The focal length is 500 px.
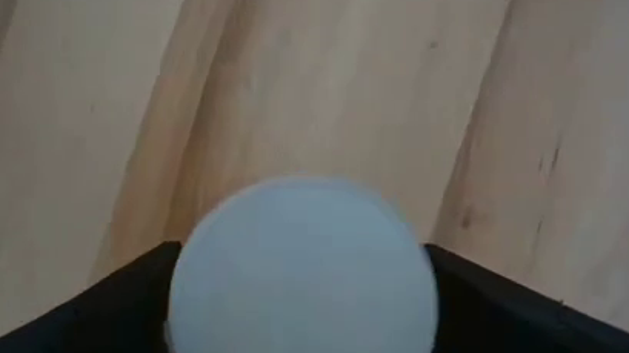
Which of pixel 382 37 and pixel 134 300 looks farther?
pixel 382 37

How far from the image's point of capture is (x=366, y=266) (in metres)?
0.069

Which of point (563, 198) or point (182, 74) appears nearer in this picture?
point (182, 74)

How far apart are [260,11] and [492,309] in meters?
0.083

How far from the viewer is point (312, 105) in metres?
0.124

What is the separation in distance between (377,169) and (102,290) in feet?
0.248

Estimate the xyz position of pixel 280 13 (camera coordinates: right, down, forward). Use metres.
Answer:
(-0.009, -0.040, 0.121)

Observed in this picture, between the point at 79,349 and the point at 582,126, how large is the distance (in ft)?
0.451

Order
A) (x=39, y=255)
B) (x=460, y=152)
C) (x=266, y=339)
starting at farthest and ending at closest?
(x=460, y=152), (x=39, y=255), (x=266, y=339)

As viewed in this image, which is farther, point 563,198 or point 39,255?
point 563,198

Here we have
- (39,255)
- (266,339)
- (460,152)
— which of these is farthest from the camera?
(460,152)

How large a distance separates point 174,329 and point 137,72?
2.69 inches

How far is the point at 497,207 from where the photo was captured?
0.456ft

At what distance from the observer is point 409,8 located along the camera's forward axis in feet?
0.423

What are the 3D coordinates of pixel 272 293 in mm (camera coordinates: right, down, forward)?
(-6, 16, 68)

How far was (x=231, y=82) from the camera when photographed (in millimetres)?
119

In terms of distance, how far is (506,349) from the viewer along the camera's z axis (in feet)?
0.251

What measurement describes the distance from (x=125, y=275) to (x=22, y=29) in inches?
2.54

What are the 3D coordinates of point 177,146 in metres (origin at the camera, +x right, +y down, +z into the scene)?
(-0.033, -0.007, 0.116)

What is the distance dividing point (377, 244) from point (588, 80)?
0.345 ft

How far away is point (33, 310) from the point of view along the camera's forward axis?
0.110 metres

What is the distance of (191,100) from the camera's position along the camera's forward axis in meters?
0.116

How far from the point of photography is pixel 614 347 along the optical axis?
2.62 inches
